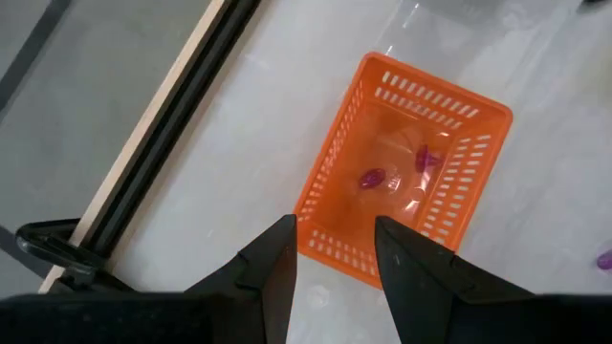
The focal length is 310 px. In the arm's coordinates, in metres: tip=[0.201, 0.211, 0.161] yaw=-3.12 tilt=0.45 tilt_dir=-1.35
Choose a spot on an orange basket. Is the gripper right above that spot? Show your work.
Orange basket: pixel (411, 120)
Spot straight below the gripper: (339, 213)
Error right in the picture ≈ 0.064 m
Error up in the picture ≈ 0.081 m
Picture right, in the arm's axes = (cos(yaw), sin(yaw)) = (cos(-3.12), sin(-3.12)) = (-1.000, -0.022)
Picture up, in the arm's axes = (-sin(yaw), cos(yaw)) = (0.022, -1.000)
Move = error right × picture right + error up × picture up = 0.064 × (-1.000, -0.022) + 0.081 × (0.022, -1.000) = (-0.062, -0.082) m
New position = tip + move = (0.201, 0.211) + (-0.062, -0.082) = (0.139, 0.129) m
Length of the move = √((-0.062)² + (-0.082)²) = 0.103 m
Lined up (within 0.02 m)? 0.103 ≥ 0.02, so no
